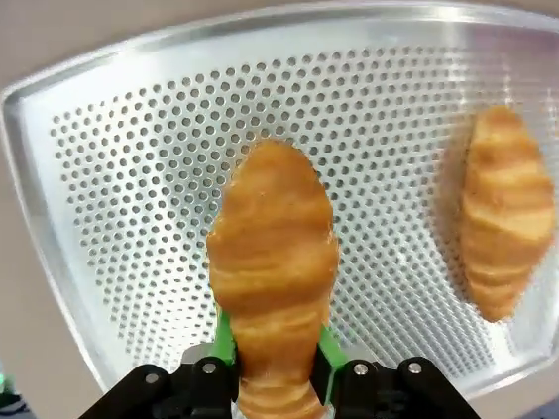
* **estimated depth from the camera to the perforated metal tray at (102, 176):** 18.9 cm
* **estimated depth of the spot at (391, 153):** 20.0 cm
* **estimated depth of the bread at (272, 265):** 11.4 cm
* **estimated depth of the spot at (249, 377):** 12.1 cm
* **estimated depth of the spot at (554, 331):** 25.7 cm
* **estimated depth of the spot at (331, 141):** 19.3 cm
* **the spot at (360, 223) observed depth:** 20.9 cm
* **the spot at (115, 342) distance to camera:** 22.2 cm
